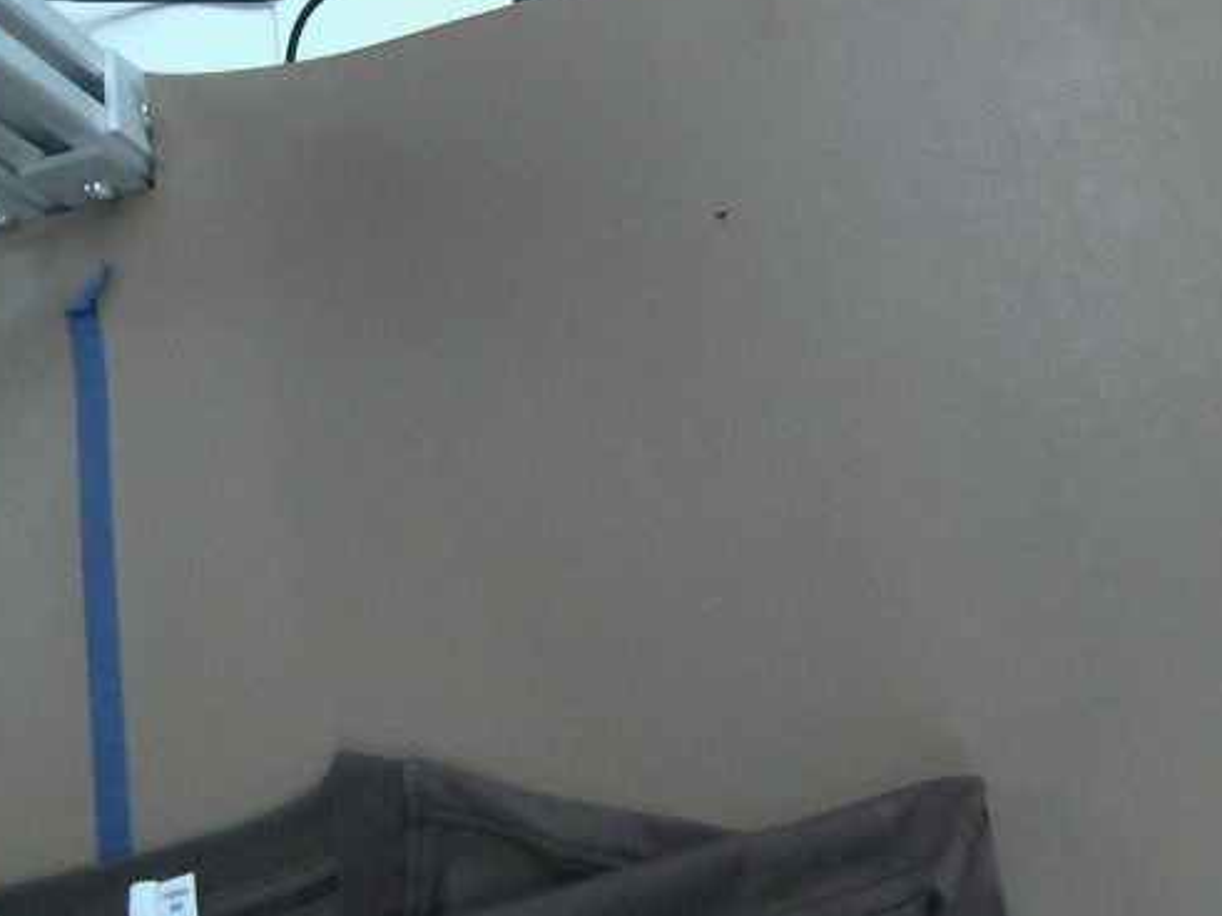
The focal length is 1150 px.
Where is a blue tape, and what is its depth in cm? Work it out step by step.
Location: (105, 678)
Opposite edges: (86, 285), (110, 860)
Size in pixels = √((110 - 86)² + (860 - 285)²) = 576 px
Actual size ≈ 16.1 cm
Distance from the camera = focal length · actual size / size in pixels = 1150 · 16.1 / 576 = 32.1 cm
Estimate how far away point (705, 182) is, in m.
0.305
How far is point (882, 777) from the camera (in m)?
0.266
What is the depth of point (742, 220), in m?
0.301
